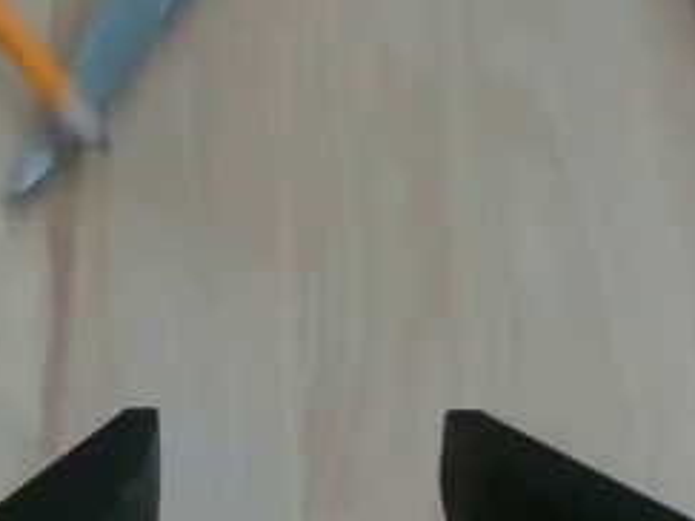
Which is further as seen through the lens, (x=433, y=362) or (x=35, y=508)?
(x=433, y=362)

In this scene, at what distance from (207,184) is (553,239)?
0.080 meters

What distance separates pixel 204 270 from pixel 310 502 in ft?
0.165

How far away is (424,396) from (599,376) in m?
0.041

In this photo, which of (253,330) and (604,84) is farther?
(604,84)

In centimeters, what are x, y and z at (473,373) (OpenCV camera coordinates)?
(2.5, 2.4, 19.8)

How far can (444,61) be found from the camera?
0.228 meters

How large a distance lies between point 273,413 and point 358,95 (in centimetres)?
7.8

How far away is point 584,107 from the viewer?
0.237 meters

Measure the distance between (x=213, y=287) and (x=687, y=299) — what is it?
4.34 inches

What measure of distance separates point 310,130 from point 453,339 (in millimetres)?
55

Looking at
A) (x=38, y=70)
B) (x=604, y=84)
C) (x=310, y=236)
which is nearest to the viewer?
(x=38, y=70)

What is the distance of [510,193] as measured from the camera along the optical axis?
21.9 centimetres

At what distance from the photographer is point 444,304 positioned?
202mm

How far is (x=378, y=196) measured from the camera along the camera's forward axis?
20.8 cm

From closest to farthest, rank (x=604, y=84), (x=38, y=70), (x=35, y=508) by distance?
(x=35, y=508) → (x=38, y=70) → (x=604, y=84)

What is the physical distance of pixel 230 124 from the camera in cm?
20.2

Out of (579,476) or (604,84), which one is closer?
(579,476)

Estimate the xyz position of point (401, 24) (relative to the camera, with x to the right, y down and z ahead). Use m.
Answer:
(0.012, -0.057, 0.229)

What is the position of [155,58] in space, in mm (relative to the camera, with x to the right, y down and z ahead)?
(-43, -45, 203)

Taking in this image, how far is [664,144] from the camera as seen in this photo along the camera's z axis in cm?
24.0

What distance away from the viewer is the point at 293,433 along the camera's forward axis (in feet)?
0.590

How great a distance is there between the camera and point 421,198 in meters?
0.211
